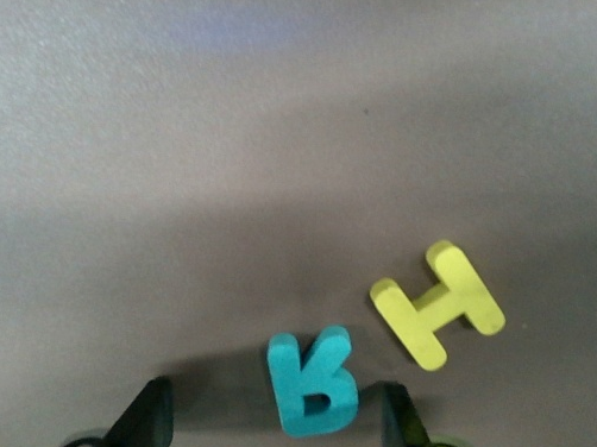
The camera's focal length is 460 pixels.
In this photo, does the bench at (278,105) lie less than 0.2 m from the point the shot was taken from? Yes
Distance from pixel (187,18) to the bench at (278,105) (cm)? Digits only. 3.2
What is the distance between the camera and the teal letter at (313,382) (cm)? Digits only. 13.8
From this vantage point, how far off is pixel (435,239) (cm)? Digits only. 13.5
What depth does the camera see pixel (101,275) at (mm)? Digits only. 138
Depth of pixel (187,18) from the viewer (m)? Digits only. 0.120
